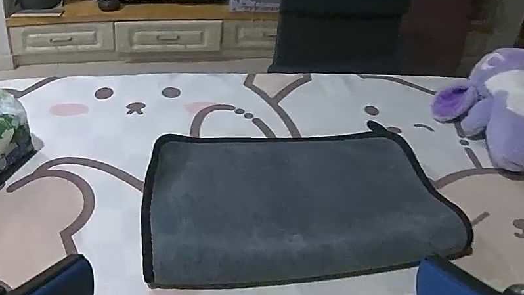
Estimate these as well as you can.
Q: Let me know the depth of the dark grey towel.
A: about 45 cm
Q: Longest visible extent of the dark grey towel?
A: about 30 cm
